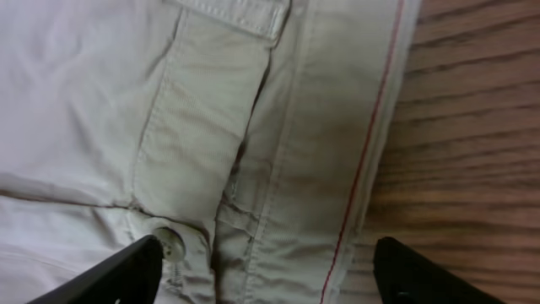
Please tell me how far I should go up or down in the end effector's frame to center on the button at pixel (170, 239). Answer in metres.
0.022 m down

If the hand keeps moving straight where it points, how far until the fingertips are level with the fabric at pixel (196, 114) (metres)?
0.047 m

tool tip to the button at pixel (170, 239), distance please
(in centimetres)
6.0 cm

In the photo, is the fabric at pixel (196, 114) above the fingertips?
yes

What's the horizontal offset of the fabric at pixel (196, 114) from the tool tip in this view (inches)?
1.3 in to the left

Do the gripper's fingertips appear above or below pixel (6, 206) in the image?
below

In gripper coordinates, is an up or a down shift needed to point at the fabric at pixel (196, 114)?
up

